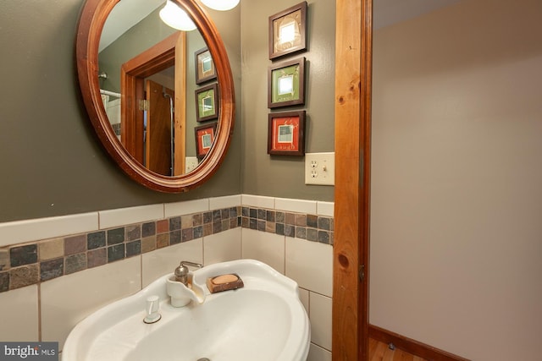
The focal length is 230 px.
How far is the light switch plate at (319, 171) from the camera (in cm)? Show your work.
Edges: (319, 152), (319, 185)
True size ≈ 11.7 cm
Apparent size = 185 − 152 = 33 px
Depth = focal length × true size / apparent size = 230 × 11.7 / 33 = 81.5 cm
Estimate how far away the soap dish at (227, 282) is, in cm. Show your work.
Edges: (207, 286), (242, 280)
True size ≈ 12.3 cm
Apparent size = √((242 − 207)² + (286 − 280)²) = 36 px
Depth = focal length × true size / apparent size = 230 × 12.3 / 36 = 78.6 cm
